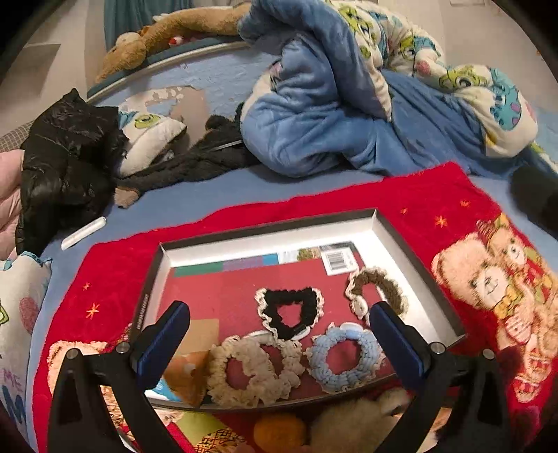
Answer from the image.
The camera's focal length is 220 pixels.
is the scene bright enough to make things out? yes, it's well lit
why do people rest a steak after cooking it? resting lets the juices settle so fewer run out when you cut it.
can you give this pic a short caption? scrunchies in a box on a bed
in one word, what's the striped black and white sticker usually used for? scanning
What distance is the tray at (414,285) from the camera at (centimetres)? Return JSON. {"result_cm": 20.5}
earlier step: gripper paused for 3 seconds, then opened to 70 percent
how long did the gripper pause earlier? it paused for 3 seconds.
